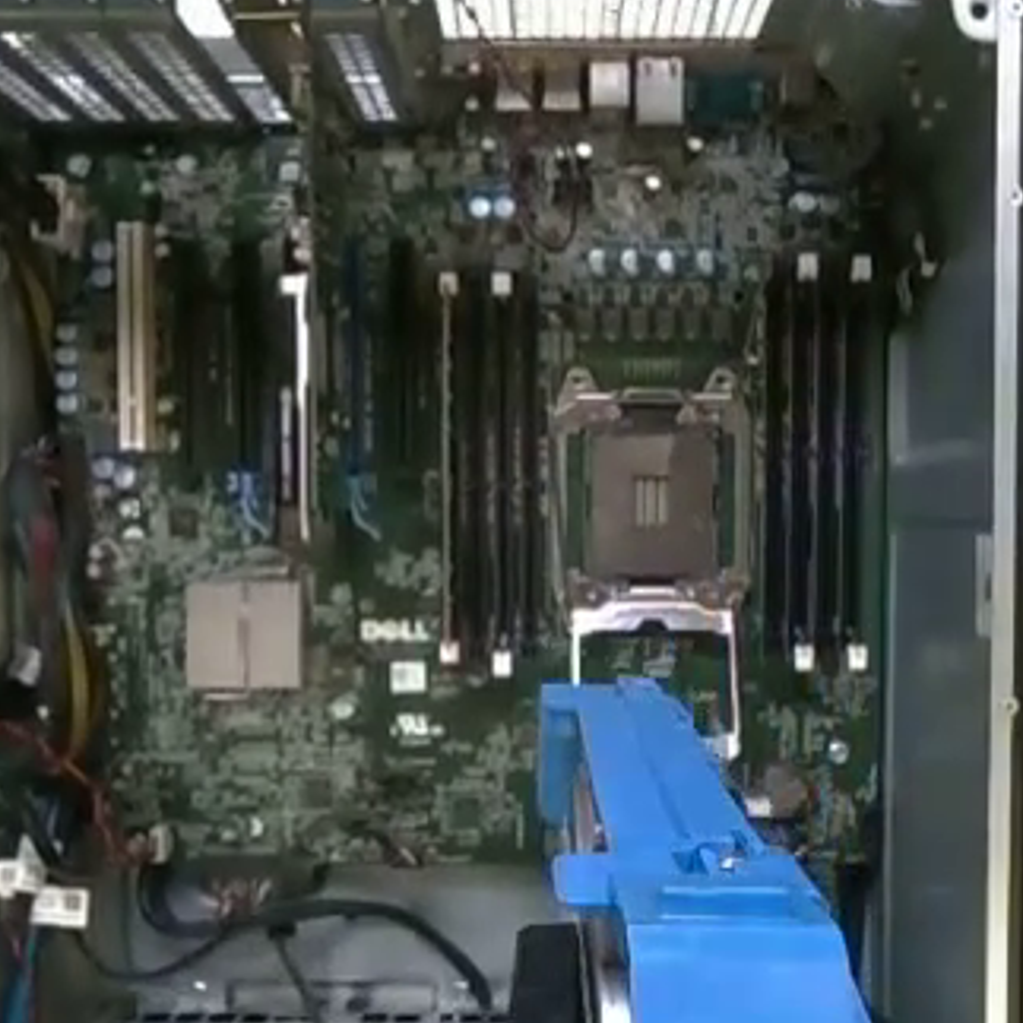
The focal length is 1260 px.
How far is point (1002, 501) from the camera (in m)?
0.34
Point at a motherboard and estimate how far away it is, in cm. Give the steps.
Location: (479, 416)
Edge pixels: (93, 492), (878, 492)
Apparent size = 878 - 93 = 785 px
Actual size ≈ 30.5 cm
Distance from the camera = focal length · actual size / apparent size = 1260 · 30.5 / 785 = 49.0 cm
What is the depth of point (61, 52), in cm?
40.4
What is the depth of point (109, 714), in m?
0.49
